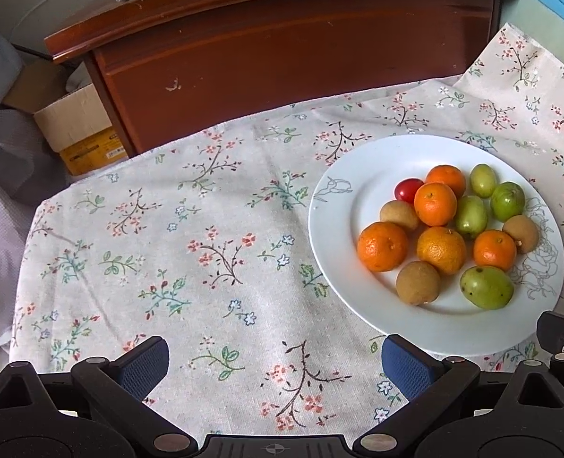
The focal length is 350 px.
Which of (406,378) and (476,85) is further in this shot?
(476,85)

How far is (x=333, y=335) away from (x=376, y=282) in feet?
0.14

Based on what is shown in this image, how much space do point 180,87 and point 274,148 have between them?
11.0 centimetres

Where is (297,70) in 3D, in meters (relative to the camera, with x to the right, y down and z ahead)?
(0.016, -0.160, 0.331)

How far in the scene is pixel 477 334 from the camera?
0.615 feet

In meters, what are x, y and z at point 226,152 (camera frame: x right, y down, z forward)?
(-0.053, -0.074, 0.333)

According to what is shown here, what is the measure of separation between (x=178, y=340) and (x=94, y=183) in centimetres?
20.8

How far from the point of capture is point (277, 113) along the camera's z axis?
0.35 meters

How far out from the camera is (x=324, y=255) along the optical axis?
0.23 meters

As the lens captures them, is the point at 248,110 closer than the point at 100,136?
Yes

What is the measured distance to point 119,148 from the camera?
18.87 inches

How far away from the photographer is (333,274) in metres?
0.23

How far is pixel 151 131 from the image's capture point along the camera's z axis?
0.34 m

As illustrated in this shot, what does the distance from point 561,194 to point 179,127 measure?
391mm

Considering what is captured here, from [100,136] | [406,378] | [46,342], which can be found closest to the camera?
[406,378]

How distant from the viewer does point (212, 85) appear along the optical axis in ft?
1.05

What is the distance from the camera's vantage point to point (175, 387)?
201mm

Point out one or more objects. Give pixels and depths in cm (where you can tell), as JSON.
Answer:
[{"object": "red tomato", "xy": [409, 190]}, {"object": "dark wooden cabinet", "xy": [275, 52], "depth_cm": 30.9}, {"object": "white plate", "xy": [336, 216], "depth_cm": 25.8}]
